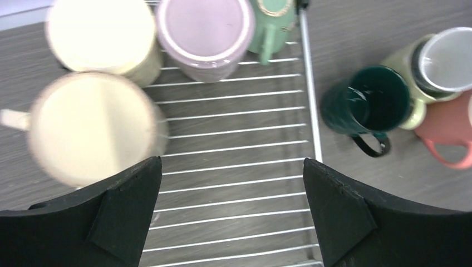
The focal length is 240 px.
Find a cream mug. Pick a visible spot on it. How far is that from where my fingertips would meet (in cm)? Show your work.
Where the fingertips would meet: pixel (232, 163), depth: about 14.9 cm
Cream mug: pixel (94, 122), depth: about 20.2 cm
Forward = object depth - fingertip depth = 20.2 - 14.9 = 5.3 cm
Right of the fingertips: about -11.7 cm
Down from the fingertips: about -2.8 cm
Distance = sqrt(forward^2 + right^2 + down^2) = sqrt(5.3^2 + (-11.7)^2 + (-2.8)^2) = 13.1 cm
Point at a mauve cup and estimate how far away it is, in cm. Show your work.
Position in the image: (205, 27)
Opposite edges: (160, 41), (250, 41)
Size in pixels = 250 - 160 = 90 px
Actual size: about 9.3 cm
Depth = focal length * actual size / size in pixels = 240 * 9.3 / 90 = 24.8 cm
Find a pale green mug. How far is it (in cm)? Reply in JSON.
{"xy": [274, 11], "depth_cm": 27.7}
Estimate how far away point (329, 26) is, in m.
0.397
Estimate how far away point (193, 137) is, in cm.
36.5
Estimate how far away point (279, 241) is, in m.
0.367
